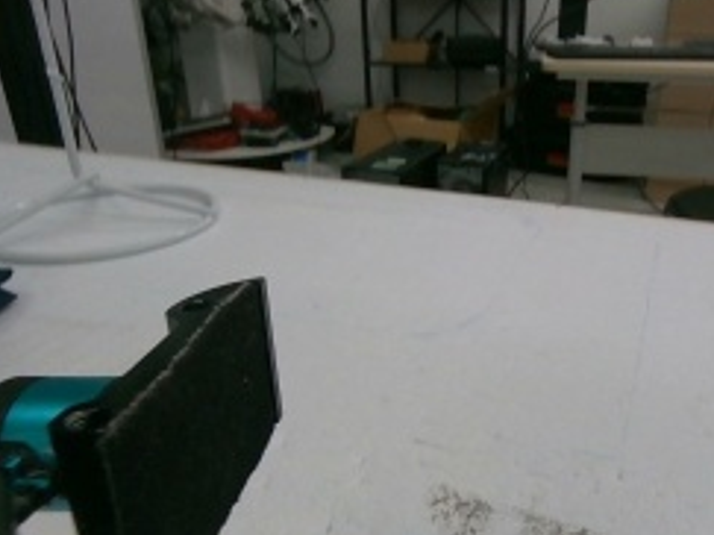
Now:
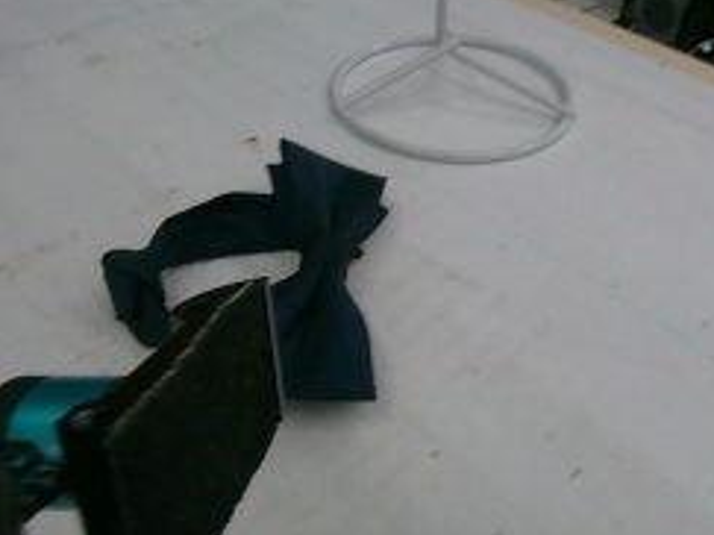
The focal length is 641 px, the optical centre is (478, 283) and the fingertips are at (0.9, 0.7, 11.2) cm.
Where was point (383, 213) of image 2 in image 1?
[8, 297]
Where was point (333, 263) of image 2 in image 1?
out of view
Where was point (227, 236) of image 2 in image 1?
out of view
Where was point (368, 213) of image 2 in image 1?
out of view
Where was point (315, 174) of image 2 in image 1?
out of view
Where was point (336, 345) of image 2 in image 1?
out of view
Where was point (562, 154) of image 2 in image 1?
[205, 239]
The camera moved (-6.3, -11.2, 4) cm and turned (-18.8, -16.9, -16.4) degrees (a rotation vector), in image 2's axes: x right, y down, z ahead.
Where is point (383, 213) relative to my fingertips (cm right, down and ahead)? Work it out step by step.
Match in image 1: (8, 297)
Lens distortion: small
Without the rotation = (8, 297) rotated by (18.8, 16.9, 16.4) degrees = (271, -5)
Disparity in y = -5 − 213 = -218 px
Pixels from centre = -5 − 283 = -288 px
Depth = (focal length × move down − pixels from centre × move ahead) / disparity = (641 × (-11.2) − (-288) × 4) / (-218) = (-7179.2 − (-1152)) / (-218) = -6027.2 / (-218) = 27.6 cm
Right of the camera = (x − centre x) × depth / focal length = (383 − 478) × 27.6 / 641 = -4.1 cm
Down from the camera = (y − centre y) × depth / focal length = (213 − 283) × 27.6 / 641 = -3.0 cm
Offset = (right, down, depth) − fingertips = (-4.1, -3.0, 27.6) − (0.9, 0.7, 11.2) = (-5.0, -3.7, 16.4) cm
Between the fingers? no
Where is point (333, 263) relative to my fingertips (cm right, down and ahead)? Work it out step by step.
Match in image 1: out of view, so can't triangulate
Depth ≈ 22.9 cm
Right of the camera = (x − centre x) × depth / focal length = (333 − 478) × 22.9 / 641 = -5.2 cm
Down from the camera = (y − centre y) × depth / focal length = (263 − 283) × 22.9 / 641 = -0.7 cm
Offset = (right, down, depth) − fingertips = (-5.2, -0.7, 22.9) − (0.9, 0.7, 11.2) = (-6.1, -1.4, 11.7) cm
Between the fingers? no
